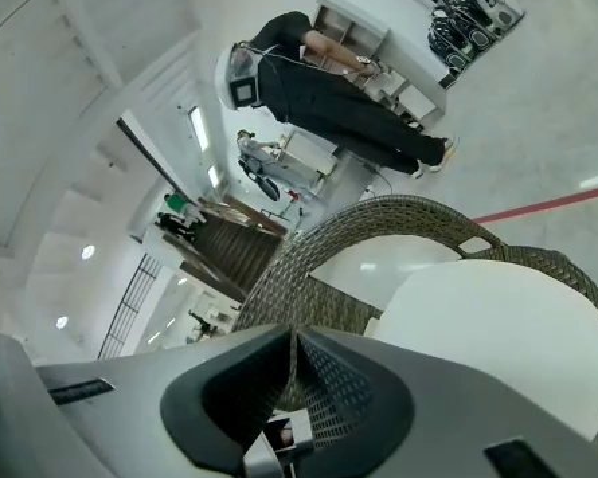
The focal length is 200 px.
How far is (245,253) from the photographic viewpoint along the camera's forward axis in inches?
144.55

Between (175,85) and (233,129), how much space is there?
1239 millimetres

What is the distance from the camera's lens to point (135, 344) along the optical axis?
5177mm

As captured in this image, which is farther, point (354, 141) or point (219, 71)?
point (354, 141)

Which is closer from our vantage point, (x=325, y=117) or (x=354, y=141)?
(x=325, y=117)

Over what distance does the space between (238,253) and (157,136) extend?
93.65 inches

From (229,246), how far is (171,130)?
232.2 centimetres

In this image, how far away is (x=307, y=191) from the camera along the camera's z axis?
2482mm

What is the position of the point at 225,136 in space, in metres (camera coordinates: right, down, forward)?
(-1.386, -1.909, 3.377)

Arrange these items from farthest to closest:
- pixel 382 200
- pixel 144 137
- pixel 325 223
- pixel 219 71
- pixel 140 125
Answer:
pixel 144 137
pixel 140 125
pixel 219 71
pixel 325 223
pixel 382 200

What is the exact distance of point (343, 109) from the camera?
31.80 inches

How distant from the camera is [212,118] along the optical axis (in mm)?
2991

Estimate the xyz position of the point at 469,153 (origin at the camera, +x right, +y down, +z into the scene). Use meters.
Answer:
(0.842, -0.404, 0.773)

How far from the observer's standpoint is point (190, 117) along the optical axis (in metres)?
2.261

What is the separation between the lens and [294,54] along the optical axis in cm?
74.4

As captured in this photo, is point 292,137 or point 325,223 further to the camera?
point 292,137

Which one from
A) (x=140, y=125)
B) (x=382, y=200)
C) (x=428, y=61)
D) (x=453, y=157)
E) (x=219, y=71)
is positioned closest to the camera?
(x=382, y=200)

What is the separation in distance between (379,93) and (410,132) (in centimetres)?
57.9

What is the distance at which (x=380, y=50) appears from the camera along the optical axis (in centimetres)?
104.6

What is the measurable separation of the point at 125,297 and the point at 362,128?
307.40 inches

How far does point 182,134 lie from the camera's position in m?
2.773

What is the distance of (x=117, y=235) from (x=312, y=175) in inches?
271.14

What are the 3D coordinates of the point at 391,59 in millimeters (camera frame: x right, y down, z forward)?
(662, -1248, 1047)
